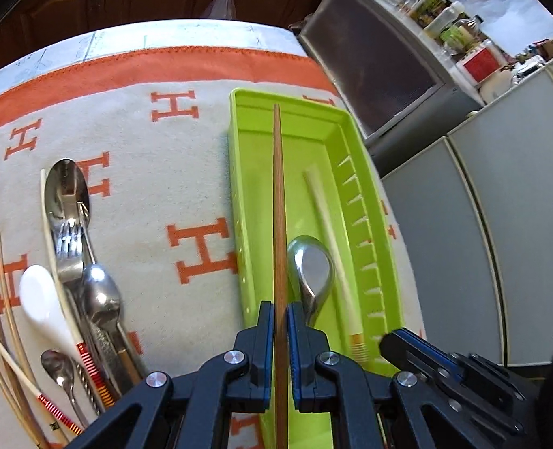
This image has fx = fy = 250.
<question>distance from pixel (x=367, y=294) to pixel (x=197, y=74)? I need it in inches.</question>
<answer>about 11.2 inches</answer>
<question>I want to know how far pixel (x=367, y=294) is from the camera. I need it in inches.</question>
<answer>about 7.8 inches</answer>
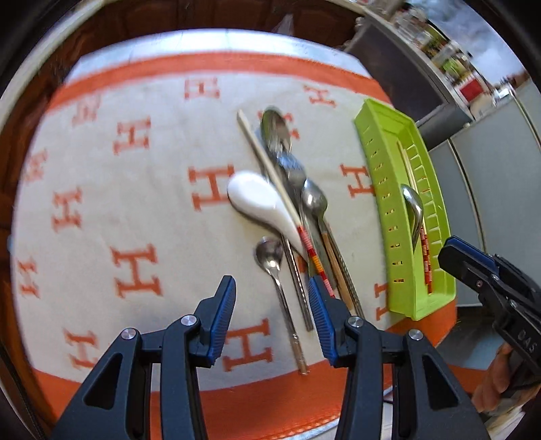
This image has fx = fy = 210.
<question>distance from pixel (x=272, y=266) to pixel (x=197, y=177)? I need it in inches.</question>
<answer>about 4.4 inches</answer>
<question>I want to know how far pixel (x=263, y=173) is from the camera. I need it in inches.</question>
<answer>about 8.2 inches</answer>
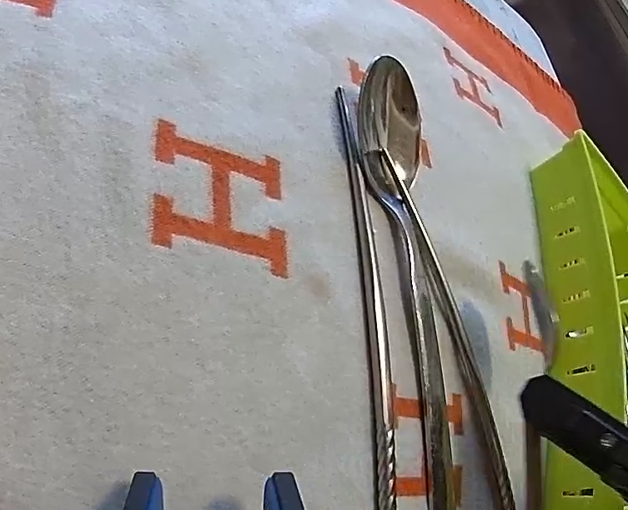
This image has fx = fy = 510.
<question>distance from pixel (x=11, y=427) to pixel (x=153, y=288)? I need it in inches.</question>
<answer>about 2.1 inches</answer>
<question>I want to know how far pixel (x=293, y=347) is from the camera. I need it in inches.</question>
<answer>about 6.2 inches</answer>
